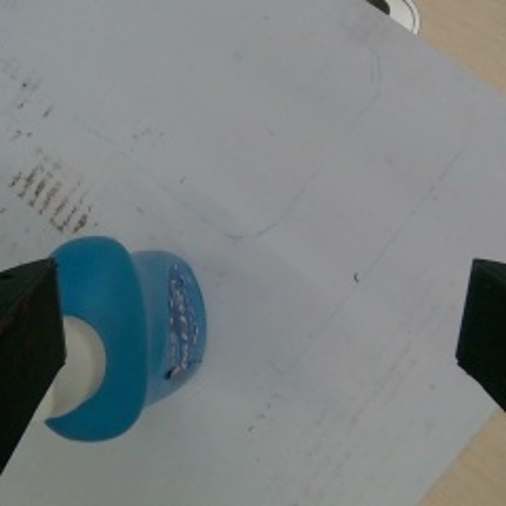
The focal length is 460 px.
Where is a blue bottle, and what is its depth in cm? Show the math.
Pixel: (131, 294)
Edge pixels: (120, 432), (132, 253)
Size in pixels = sqrt((132 - 120)^2 + (432 - 253)^2) = 179 px
Actual size: about 7.3 cm
Distance from the camera = focal length * actual size / size in pixels = 460 * 7.3 / 179 = 18.8 cm
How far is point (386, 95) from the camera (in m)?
0.335
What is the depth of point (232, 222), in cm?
34.1
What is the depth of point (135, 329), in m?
0.179
